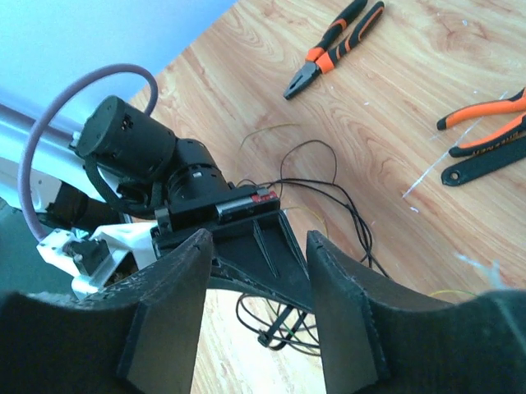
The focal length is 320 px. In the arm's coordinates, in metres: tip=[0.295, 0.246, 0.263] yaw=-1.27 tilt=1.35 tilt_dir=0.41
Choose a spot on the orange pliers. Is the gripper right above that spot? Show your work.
Orange pliers: pixel (514, 104)
Spot straight below the gripper: (351, 302)
Gap right in the image: about 0.200 m
Gap up in the image: about 0.185 m
Image right, in the arm's axes = (cos(yaw), sin(yaw)) = (cos(-1.27), sin(-1.27)) = (0.296, -0.955)
Image up, in the arm's axes = (-sin(yaw), cos(yaw)) = (0.955, 0.296)
Move = gap right * image right + gap up * image up = 0.200 * (0.296, -0.955) + 0.185 * (0.955, 0.296) = (0.236, -0.136) m
Target = tip + move = (0.295, 0.246) + (0.236, -0.136) = (0.531, 0.110) m
Distance to move = sqrt(0.236^2 + (-0.136)^2) = 0.272 m
Lined up (within 0.02 m)? 0.272 >= 0.02, so no
